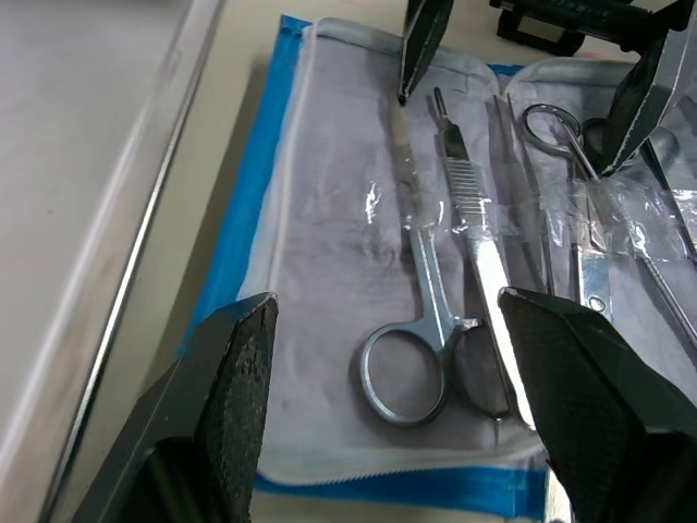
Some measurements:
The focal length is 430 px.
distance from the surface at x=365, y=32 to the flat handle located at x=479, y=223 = 3.9 inches.
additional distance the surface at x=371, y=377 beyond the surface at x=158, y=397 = 2.0 inches.
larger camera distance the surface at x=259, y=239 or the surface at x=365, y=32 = The surface at x=365, y=32.
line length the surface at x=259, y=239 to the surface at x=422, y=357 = 2.2 inches.
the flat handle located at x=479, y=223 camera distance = 5.3 inches.
